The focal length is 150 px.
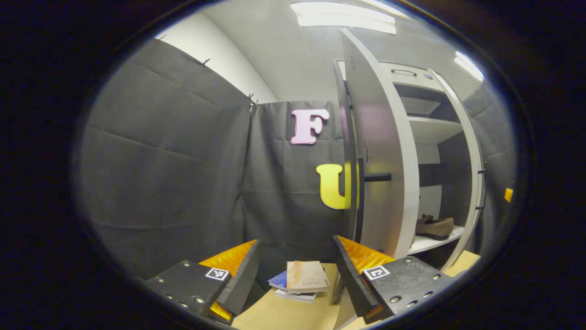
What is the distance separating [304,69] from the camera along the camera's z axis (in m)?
2.178

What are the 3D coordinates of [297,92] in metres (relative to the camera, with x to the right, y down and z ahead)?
(0.104, -1.939, 2.931)

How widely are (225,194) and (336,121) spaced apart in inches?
40.29

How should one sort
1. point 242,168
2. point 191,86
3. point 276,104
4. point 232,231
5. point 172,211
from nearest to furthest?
point 172,211 < point 191,86 < point 232,231 < point 242,168 < point 276,104

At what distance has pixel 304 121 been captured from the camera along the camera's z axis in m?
1.127

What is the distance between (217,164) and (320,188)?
67.0cm

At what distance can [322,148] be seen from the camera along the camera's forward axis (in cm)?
103.8

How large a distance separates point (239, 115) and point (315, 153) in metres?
0.689

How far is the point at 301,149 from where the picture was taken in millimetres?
1056

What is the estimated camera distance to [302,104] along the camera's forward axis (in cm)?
119.9

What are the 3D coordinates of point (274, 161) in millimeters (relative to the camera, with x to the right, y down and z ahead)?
(-132, -52, 1044)

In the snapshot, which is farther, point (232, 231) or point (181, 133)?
point (232, 231)

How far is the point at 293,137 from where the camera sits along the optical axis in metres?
1.096

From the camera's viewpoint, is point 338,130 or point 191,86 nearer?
point 191,86

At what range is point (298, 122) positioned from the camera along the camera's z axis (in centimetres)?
113.4

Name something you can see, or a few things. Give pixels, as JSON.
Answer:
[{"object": "worktop", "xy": [284, 314]}, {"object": "shoe cabinet", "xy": [430, 132]}]

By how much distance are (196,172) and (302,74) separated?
2.775 meters

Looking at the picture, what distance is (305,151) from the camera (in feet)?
3.444
